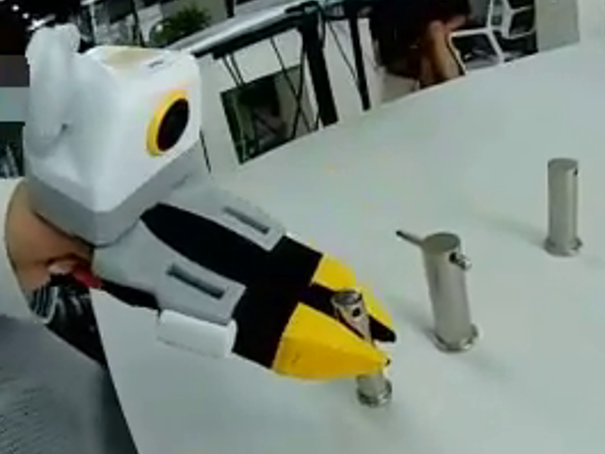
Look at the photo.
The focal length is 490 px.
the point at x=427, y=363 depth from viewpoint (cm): 24.5
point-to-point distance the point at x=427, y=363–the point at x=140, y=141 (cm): 17.9
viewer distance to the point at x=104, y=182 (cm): 17.0
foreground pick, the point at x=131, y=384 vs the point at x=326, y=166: point at x=131, y=384
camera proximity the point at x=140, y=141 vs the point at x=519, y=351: point at x=140, y=141
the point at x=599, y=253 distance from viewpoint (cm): 27.6
